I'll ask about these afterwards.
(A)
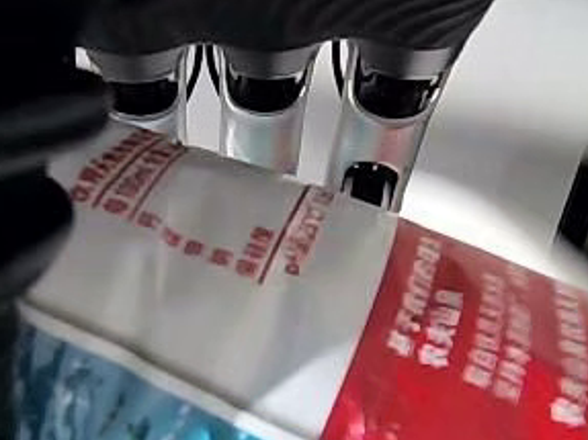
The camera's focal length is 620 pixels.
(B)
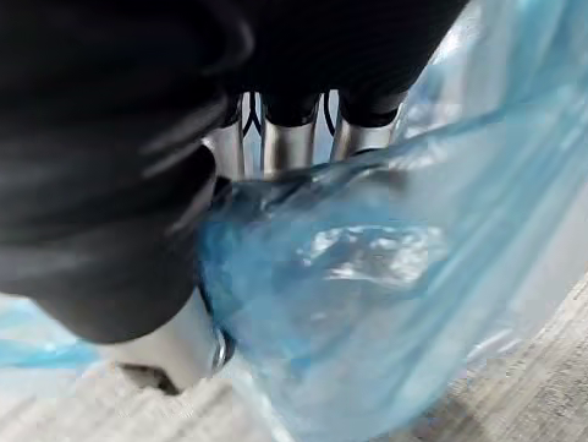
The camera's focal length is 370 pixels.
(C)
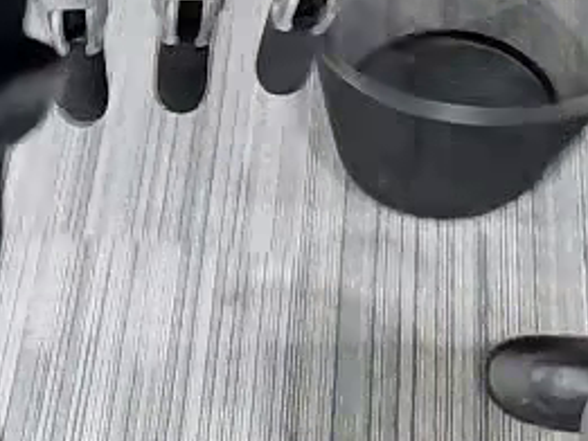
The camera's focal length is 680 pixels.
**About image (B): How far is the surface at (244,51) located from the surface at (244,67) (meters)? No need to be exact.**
0.01

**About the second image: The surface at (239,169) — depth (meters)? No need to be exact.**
0.13

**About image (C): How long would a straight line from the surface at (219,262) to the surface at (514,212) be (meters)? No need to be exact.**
0.24

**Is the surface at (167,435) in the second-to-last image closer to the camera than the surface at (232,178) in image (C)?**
Yep

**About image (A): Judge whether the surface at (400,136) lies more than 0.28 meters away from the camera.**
Nope

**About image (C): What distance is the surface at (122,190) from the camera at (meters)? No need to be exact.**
0.62

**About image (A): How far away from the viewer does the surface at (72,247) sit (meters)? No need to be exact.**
0.08

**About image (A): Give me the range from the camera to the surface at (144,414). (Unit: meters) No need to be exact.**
0.07

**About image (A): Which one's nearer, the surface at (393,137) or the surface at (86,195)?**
surface at (86,195)

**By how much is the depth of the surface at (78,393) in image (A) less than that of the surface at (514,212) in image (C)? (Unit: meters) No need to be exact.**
0.52

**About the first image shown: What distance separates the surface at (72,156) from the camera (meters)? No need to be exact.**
0.09

